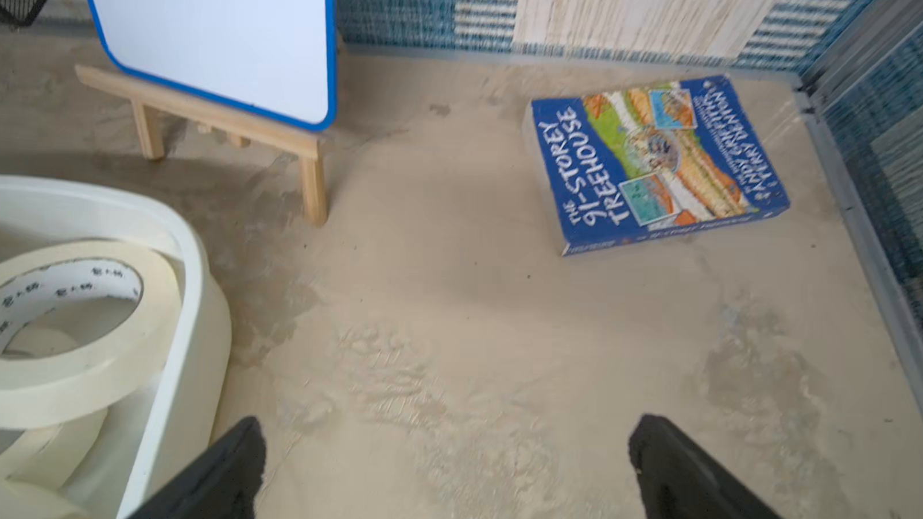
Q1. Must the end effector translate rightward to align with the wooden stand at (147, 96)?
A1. no

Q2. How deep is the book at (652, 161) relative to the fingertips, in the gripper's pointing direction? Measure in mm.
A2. around 264 mm

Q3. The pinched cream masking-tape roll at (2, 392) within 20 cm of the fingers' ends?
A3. no

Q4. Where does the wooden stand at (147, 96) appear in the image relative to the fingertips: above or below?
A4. above

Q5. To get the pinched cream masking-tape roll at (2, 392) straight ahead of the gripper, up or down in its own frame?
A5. down

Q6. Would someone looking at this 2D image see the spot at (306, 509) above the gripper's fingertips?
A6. no

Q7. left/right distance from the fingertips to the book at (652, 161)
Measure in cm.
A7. 17.2 cm to the right

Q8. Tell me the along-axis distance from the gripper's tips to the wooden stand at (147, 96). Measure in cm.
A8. around 24.2 cm

